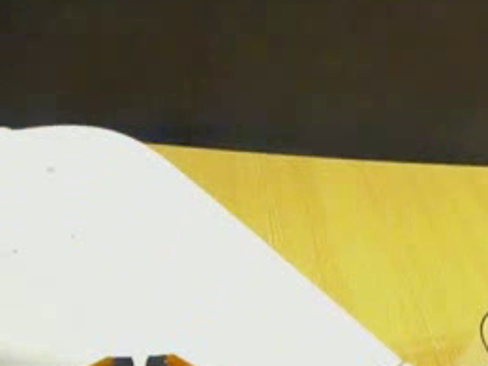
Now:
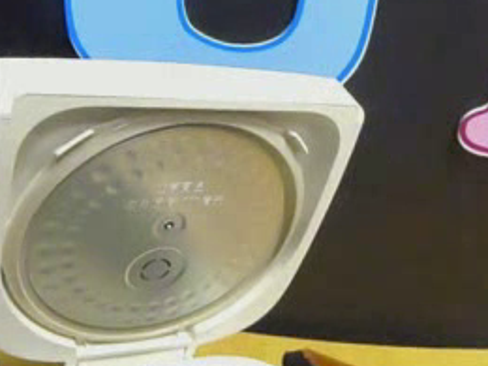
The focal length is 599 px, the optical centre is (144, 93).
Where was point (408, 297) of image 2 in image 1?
[311, 97]
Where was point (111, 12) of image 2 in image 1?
out of view
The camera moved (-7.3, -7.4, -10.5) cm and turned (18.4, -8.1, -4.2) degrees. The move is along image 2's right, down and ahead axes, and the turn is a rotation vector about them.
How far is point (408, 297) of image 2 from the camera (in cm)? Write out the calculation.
Match in image 1: (311, 97)
Lens distortion: too large to triangulate
Depth ≈ 60.1 cm
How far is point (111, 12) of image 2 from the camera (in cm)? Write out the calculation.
Match in image 1: out of view, so can't triangulate
Depth ≈ 53.8 cm
